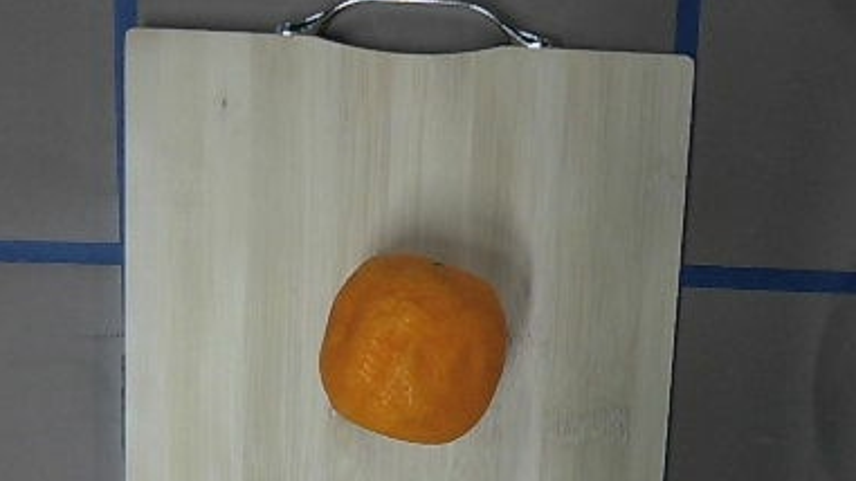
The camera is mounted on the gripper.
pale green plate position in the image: No pale green plate in this image.
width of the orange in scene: 2.8 in.
